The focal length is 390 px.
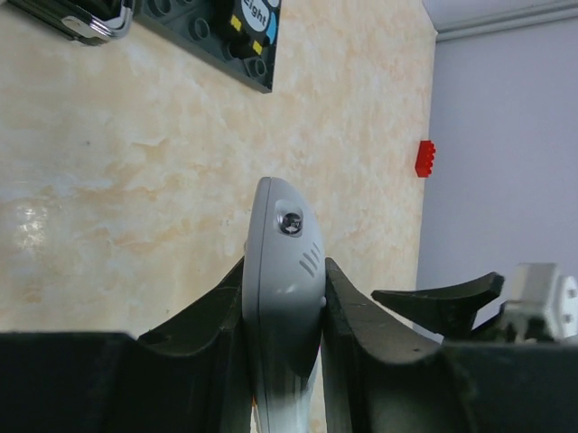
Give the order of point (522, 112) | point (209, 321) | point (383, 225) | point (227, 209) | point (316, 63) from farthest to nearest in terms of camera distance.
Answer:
point (522, 112)
point (383, 225)
point (316, 63)
point (227, 209)
point (209, 321)

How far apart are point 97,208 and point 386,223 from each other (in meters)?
0.471

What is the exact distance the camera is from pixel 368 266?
21.97 inches

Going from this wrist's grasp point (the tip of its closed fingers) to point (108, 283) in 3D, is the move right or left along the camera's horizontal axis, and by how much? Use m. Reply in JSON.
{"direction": "left", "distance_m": 0.104}

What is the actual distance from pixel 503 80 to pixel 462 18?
15.3 cm

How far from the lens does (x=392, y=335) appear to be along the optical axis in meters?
0.080

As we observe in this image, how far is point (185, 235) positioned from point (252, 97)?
0.428 feet

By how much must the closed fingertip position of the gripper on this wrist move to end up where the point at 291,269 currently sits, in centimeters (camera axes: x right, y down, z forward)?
(0.1, -0.7, -5.5)

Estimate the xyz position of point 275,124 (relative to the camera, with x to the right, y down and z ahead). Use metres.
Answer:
(-0.013, -0.083, 0.353)

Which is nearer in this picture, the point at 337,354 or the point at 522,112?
the point at 337,354

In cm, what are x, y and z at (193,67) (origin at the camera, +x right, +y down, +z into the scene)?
(-6.6, -10.4, 26.9)

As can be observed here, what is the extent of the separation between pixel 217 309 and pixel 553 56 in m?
0.891

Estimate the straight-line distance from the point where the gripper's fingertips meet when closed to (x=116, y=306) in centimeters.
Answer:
13.5

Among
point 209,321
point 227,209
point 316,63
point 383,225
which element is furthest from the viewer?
point 383,225

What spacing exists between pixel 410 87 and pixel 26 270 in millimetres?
645

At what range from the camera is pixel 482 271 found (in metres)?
0.771

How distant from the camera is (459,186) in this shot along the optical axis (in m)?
0.809

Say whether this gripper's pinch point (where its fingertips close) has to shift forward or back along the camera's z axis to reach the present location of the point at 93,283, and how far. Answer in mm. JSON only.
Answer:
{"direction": "forward", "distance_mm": 69}

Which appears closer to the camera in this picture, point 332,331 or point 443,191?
point 332,331

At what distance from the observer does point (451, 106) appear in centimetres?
83.2

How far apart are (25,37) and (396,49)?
21.22 inches

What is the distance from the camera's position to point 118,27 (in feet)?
0.598

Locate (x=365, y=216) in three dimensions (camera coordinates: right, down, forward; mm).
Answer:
(105, 1, 539)

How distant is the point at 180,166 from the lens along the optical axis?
26.4cm

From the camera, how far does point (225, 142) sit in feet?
0.982

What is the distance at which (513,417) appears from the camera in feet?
0.099
